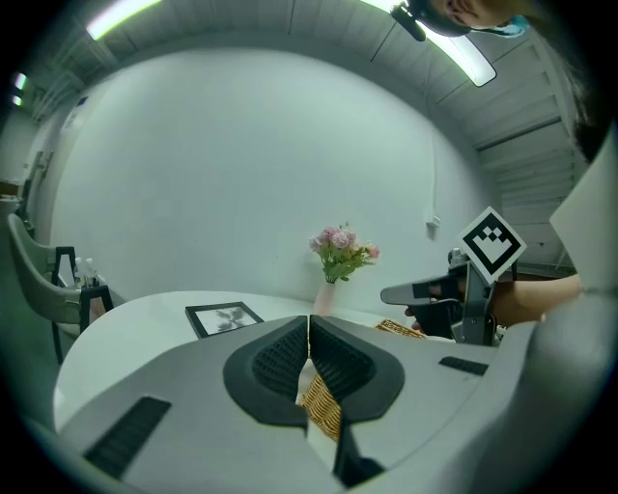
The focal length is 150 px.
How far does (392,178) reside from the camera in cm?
65.9

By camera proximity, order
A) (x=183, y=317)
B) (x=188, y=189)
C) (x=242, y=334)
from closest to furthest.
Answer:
1. (x=242, y=334)
2. (x=183, y=317)
3. (x=188, y=189)

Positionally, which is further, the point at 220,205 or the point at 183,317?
the point at 220,205

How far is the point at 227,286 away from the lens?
21.18 inches

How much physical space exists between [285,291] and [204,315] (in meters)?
0.345

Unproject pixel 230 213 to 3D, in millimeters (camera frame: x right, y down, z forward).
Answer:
(-317, -130, 533)

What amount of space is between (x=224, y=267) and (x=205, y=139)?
23.37 inches

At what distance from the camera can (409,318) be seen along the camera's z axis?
1.784 feet

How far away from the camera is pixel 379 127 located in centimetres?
63.9

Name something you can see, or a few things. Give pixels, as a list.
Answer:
- box (324, 413)

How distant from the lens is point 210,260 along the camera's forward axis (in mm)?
524

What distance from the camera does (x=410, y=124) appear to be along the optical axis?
0.684 meters

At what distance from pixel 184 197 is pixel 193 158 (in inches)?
7.17

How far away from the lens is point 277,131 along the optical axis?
55.0cm

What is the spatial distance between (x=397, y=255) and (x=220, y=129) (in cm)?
105.2

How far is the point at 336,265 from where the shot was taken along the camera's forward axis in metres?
0.468

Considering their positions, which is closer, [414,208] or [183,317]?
[183,317]

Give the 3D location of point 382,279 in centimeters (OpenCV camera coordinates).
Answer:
(36.0, 16.4, 66.7)
